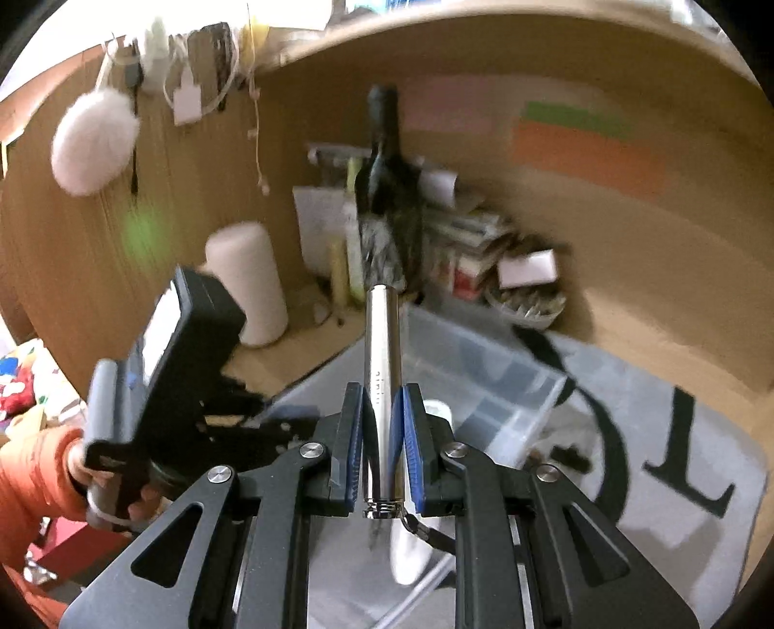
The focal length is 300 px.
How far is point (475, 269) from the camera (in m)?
0.335
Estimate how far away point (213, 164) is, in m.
0.295
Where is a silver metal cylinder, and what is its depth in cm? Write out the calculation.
Location: (382, 418)
Opposite edges: (364, 401), (399, 401)
Apparent size = 399 - 364 = 35 px
Actual size ≈ 1.3 cm
Distance from the camera = focal length · actual size / apparent size = 300 · 1.3 / 35 = 11.1 cm
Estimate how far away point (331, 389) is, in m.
0.239
